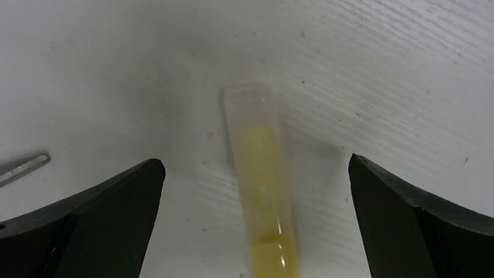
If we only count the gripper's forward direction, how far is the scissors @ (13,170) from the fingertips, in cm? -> 0.9 centimetres
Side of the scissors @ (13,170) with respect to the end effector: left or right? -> left
